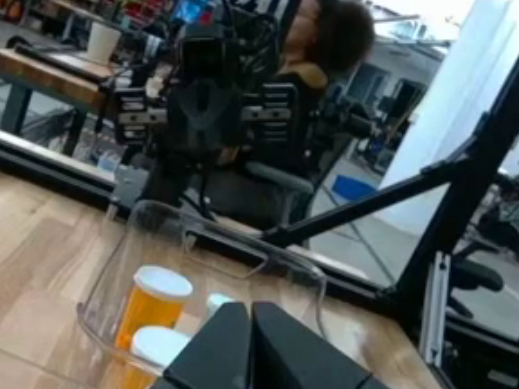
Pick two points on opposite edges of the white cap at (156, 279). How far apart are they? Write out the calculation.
Actual span ≈ 4.5 cm
Edge pixels: (137, 270), (188, 296)
Span in pixels = √((188 - 137)² + (296 - 270)²) = 57 px
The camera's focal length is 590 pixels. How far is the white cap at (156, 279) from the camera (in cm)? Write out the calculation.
Distance = focal length × actual span / span in pixels = 590 × 4.5 / 57 = 46.6 cm
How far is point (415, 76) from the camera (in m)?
4.64
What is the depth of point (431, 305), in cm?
74.1
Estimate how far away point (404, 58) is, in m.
4.62
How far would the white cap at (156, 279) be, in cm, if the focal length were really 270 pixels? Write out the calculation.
Distance = focal length × actual span / span in pixels = 270 × 4.5 / 57 = 21.3 cm
